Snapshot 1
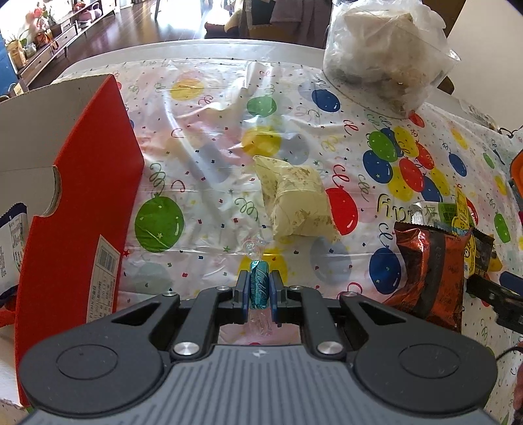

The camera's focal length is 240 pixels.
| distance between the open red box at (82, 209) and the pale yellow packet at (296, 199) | 139 millimetres. |
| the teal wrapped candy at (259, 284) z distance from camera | 129 millimetres. |
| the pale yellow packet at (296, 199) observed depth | 166 millimetres. |
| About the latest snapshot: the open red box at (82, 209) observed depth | 119 millimetres. |
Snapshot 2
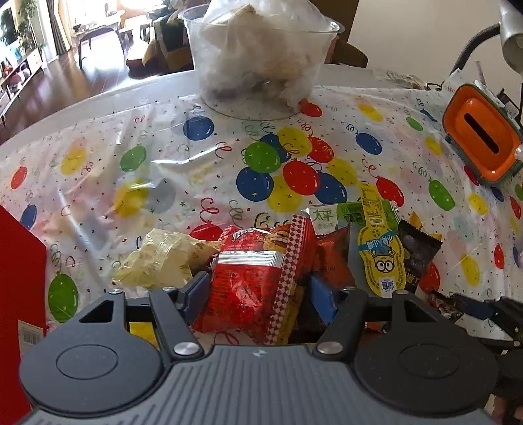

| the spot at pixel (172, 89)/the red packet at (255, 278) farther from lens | The spot at pixel (172, 89). |
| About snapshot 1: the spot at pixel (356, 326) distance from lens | 72 millimetres. |
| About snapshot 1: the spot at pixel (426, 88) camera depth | 264 millimetres. |
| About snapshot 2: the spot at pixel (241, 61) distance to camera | 266 millimetres. |
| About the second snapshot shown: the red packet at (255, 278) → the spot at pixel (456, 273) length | 264 millimetres. |
